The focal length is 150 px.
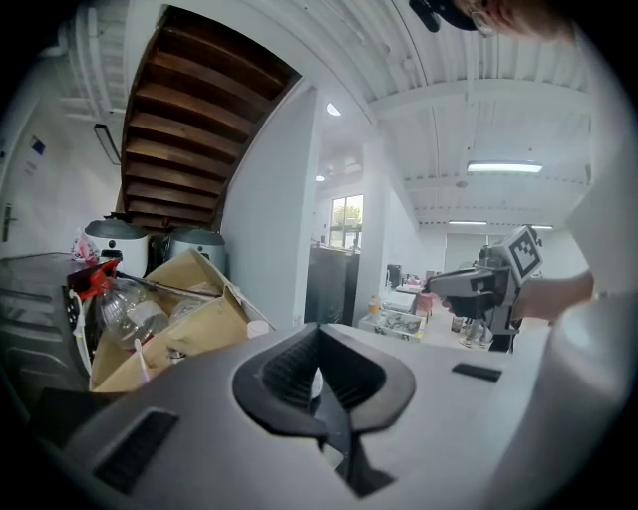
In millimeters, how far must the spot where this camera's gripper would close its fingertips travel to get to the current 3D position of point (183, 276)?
849

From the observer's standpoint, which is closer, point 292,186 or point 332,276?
point 292,186

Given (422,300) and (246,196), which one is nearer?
(246,196)

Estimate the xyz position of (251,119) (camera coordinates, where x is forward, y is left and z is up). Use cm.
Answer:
(112.4, 64.9, 133.2)

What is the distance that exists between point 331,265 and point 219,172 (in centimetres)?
157.8

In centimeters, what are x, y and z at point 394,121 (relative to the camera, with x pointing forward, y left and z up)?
(139.5, -96.1, 165.5)

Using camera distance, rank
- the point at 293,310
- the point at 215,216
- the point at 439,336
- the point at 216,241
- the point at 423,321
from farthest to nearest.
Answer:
the point at 439,336
the point at 215,216
the point at 216,241
the point at 423,321
the point at 293,310

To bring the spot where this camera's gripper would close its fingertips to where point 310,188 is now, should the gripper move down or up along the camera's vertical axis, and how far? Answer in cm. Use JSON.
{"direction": "up", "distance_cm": 46.2}

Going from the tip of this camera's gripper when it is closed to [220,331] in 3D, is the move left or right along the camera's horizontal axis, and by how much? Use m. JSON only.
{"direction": "left", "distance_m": 0.280}

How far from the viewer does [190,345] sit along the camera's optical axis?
0.967 feet

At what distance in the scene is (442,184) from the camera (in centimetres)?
235.6

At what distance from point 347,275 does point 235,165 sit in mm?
1759

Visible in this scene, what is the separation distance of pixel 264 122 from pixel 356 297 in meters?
2.040

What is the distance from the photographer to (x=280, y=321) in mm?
954

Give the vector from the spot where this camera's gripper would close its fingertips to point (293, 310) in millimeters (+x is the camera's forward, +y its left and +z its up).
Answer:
(764, 152, -295)

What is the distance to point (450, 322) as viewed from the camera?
9.172 ft

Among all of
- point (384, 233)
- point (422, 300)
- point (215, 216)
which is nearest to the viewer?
point (384, 233)

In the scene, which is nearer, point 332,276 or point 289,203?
point 289,203

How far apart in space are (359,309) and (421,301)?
2540 millimetres

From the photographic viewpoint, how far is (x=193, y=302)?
0.453m

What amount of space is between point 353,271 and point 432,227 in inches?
207.18

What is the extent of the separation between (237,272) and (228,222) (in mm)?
778

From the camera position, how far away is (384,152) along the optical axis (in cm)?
144.9

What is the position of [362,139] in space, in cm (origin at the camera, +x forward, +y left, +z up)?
(160.3, -57.1, 143.9)

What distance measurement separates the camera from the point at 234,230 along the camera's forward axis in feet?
5.335

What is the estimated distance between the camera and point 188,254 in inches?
25.35

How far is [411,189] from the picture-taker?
2.809 metres
